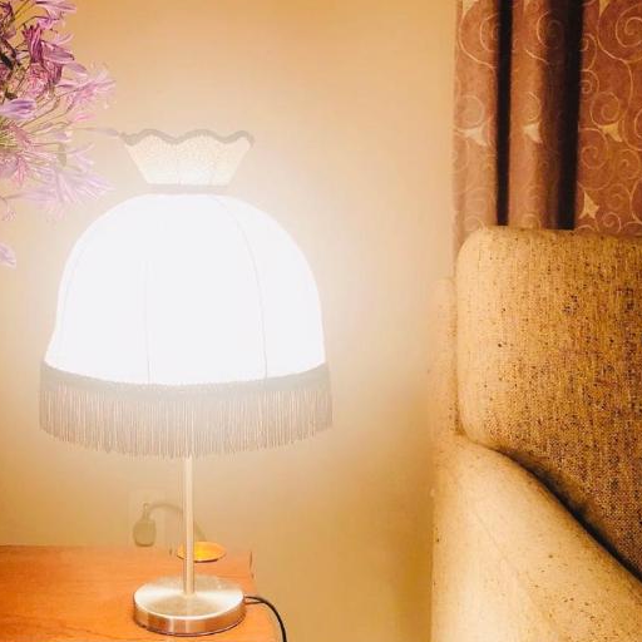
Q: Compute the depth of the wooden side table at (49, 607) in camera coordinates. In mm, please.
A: 1196 millimeters.
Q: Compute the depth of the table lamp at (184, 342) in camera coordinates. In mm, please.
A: 1036 millimeters.
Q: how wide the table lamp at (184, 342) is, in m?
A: 0.251 meters.
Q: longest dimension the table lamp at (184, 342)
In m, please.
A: 0.462 meters.
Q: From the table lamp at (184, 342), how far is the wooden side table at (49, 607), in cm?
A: 36.1 centimeters.
